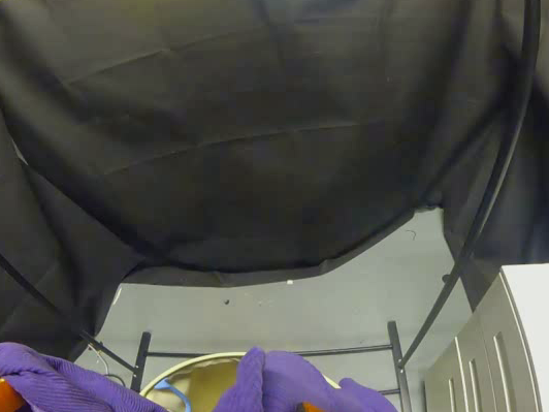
The estimated depth of point (x=419, y=391) from the camera is 751 mm.
When point (x=281, y=41) and point (x=207, y=341) are compared by distance to the camera, the closer is point (x=281, y=41).
The distance from the camera to point (x=422, y=113) comes out to 1022 mm.
Taking depth into account, point (x=366, y=219) and point (x=419, y=391) are 742 mm apart.
The segment joining point (x=207, y=341) and point (x=490, y=145) has a length of 1340 mm.
Point (x=366, y=219) has a depth from the camera of 1250 mm.
distance from point (x=422, y=113) to point (x=281, y=41) is roughly 536 mm
The distance from the camera to point (x=417, y=308) comes out to 1023 mm.
